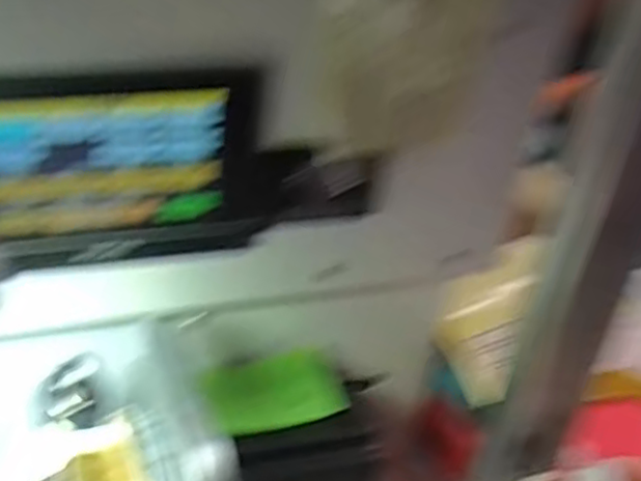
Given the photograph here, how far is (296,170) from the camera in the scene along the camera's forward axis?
13.29 inches

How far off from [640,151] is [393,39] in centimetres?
10.5

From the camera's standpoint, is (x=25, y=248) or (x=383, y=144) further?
(x=383, y=144)

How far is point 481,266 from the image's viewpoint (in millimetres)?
403

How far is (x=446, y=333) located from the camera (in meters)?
0.486

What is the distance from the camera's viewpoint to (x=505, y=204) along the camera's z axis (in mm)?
387

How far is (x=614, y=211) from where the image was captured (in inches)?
11.92

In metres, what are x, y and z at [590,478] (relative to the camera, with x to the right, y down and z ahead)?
(0.117, 0.105, 0.343)

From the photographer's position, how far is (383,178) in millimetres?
362

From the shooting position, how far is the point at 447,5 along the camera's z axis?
0.333m

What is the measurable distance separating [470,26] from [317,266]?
0.125 metres

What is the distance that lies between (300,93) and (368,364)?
208 mm

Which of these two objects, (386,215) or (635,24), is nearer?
(635,24)

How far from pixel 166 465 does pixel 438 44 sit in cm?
20.9

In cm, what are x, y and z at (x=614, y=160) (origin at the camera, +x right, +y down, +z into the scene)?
(10.5, -2.8, 29.8)

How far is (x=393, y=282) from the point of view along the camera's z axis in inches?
15.57

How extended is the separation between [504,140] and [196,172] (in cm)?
14.6

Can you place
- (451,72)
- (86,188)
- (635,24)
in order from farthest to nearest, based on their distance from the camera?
(451,72)
(86,188)
(635,24)

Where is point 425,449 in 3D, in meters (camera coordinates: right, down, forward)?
(0.070, 0.142, 0.517)

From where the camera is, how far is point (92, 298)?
0.346m

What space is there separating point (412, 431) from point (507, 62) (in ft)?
0.848

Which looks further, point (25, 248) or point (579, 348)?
point (579, 348)

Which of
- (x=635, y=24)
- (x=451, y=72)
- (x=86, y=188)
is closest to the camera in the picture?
(x=635, y=24)
